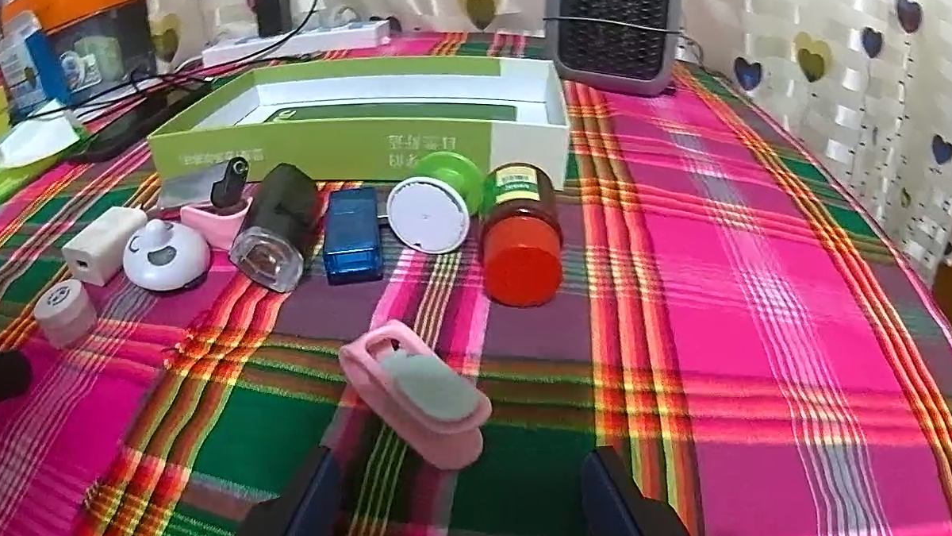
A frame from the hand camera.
Which sits further from the lens, the grey heater or the white round cap?
The grey heater
How wide do my fingers need to spread to hold the blue case?
2.2 centimetres
Roughly how far is the pink clip seen at column 418, row 392 from the blue case seen at column 352, row 237 in the actual scene?
8.4 centimetres
How far is the red-capped jar from me, looking through this camera?
15.7 centimetres
Estimate, in the real 3D scene, the distance from the black cylinder seen at column 277, row 229 to the white charger seen at column 102, row 245.
9.9 centimetres
